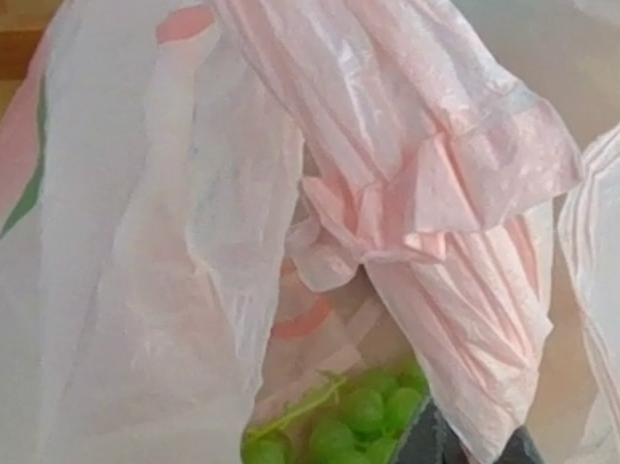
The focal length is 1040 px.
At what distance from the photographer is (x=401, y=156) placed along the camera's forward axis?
4.31 inches

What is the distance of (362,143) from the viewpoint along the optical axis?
11.1 cm

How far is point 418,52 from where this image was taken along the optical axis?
0.355 ft

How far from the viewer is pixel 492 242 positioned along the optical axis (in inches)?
4.25

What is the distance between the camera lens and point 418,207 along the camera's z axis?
108 mm
